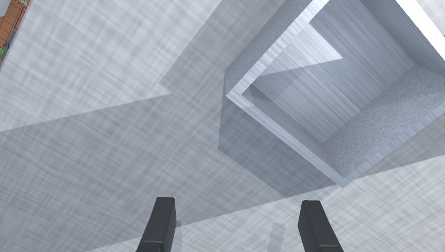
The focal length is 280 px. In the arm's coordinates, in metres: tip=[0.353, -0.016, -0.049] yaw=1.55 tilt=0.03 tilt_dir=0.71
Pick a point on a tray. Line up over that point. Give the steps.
Tray: pixel (343, 80)
Going straight down, the gripper lands at: (234, 165)
Error right in the image ≈ 0.066 m
Error up in the image ≈ 0.068 m
Image right, in the arm's axes = (cos(yaw), sin(yaw)) = (cos(1.55), sin(1.55)) = (0.021, 1.000)
Image up, in the arm's axes = (-sin(yaw), cos(yaw)) = (-1.000, 0.021)
Move = error right × image right + error up × image up = 0.066 × (0.021, 1.000) + 0.068 × (-1.000, 0.021) = (-0.067, 0.067) m
Goal = tip + move = (0.353, -0.016) + (-0.067, 0.067) = (0.286, 0.051) m
Distance to move = √((-0.067)² + 0.067²) = 0.095 m
Lined up before the move (within 0.02 m)? 0.095 ≥ 0.02, so no
